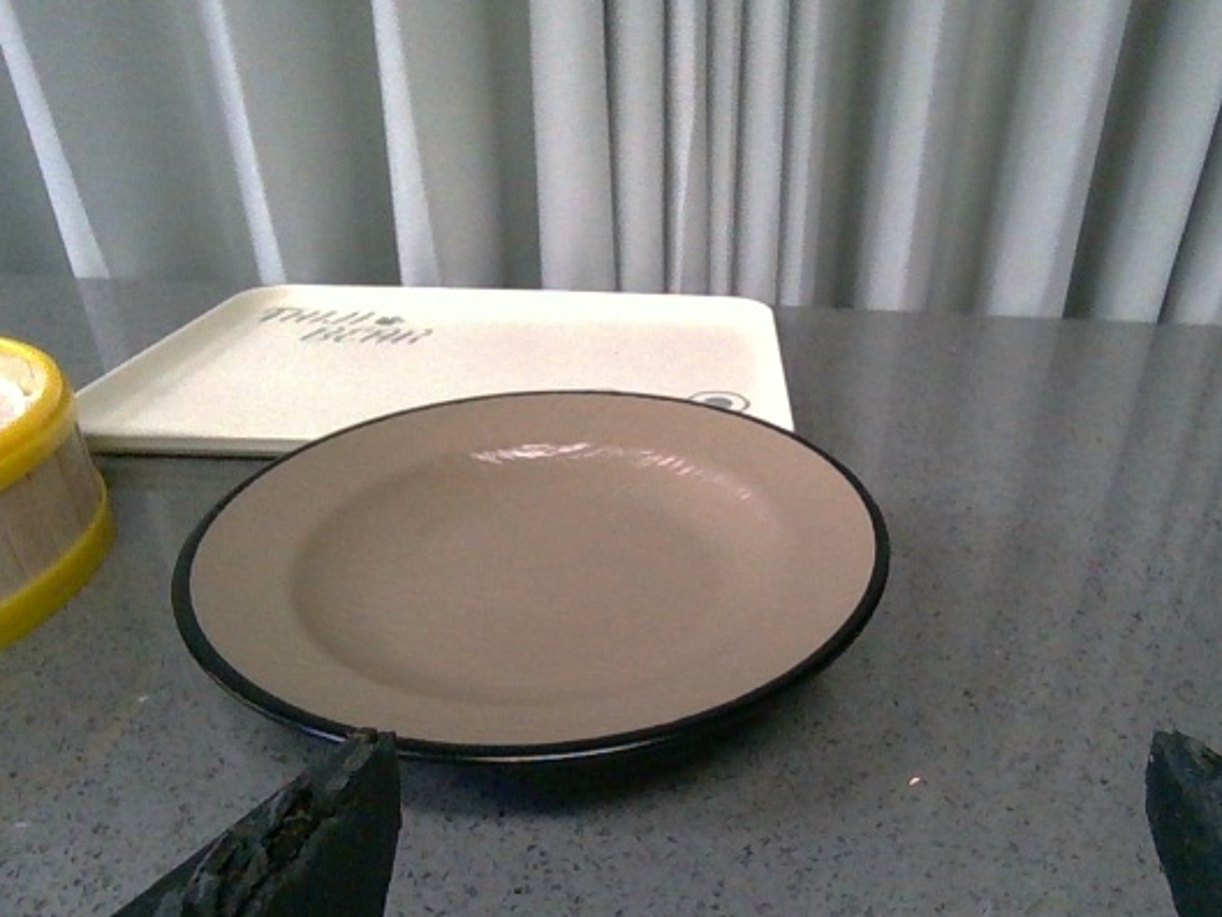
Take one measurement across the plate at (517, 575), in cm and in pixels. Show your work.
True size ≈ 21.4 cm
Edges: (174, 595), (888, 558)
Size in pixels = sqrt((888 - 174)^2 + (595 - 558)^2) = 715 px
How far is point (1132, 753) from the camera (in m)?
0.285
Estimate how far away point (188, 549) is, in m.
0.291
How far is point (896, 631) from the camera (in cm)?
34.0
